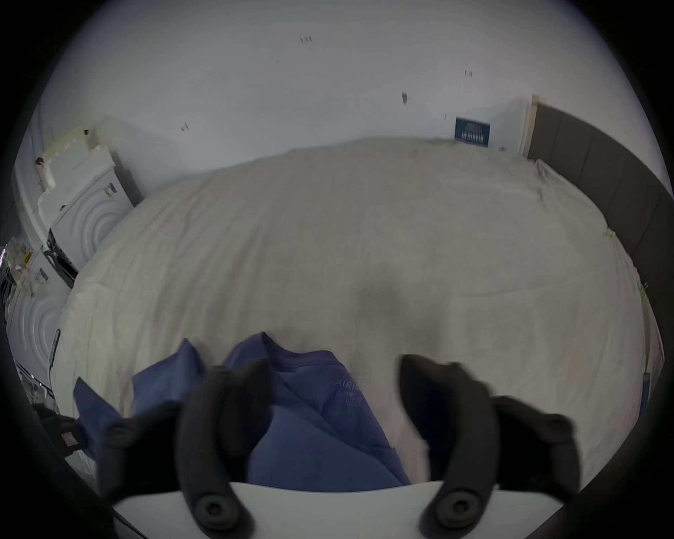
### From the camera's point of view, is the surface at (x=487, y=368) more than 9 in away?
Nope.

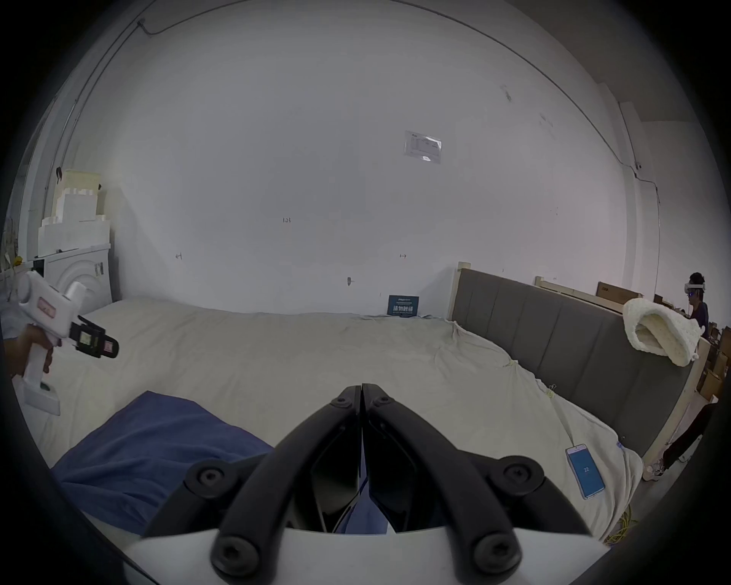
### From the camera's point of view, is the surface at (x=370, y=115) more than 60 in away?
Nope.

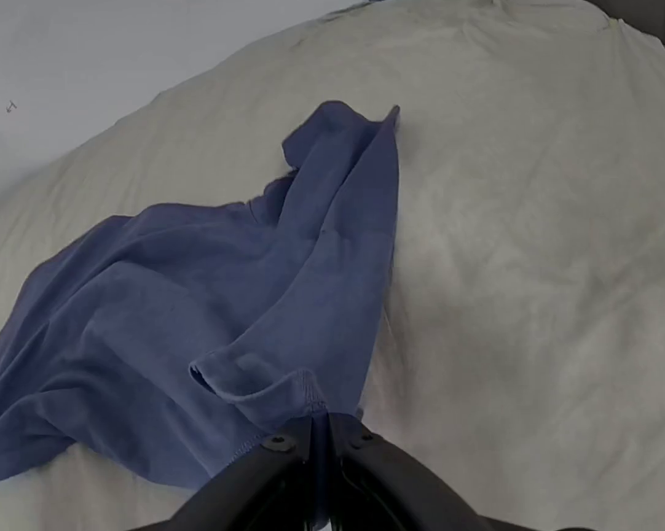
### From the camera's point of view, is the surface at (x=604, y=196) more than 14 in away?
Nope.

